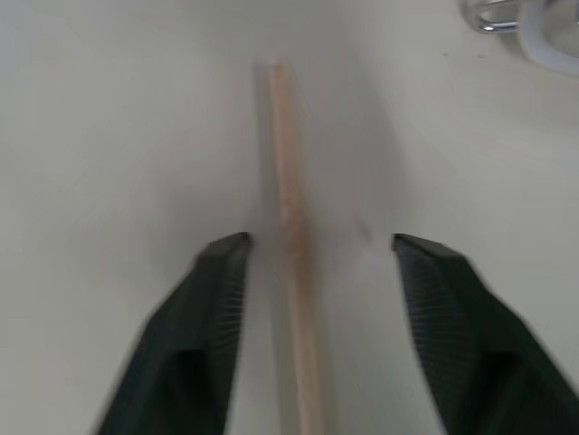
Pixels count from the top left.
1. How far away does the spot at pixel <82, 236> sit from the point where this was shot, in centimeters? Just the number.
9.6
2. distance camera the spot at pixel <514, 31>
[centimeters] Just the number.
11.0
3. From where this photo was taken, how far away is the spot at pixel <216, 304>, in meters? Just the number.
0.068
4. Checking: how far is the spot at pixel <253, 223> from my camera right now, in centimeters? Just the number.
10.1
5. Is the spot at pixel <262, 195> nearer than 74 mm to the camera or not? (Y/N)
N
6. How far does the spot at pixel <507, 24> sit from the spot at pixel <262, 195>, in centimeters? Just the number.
9.2
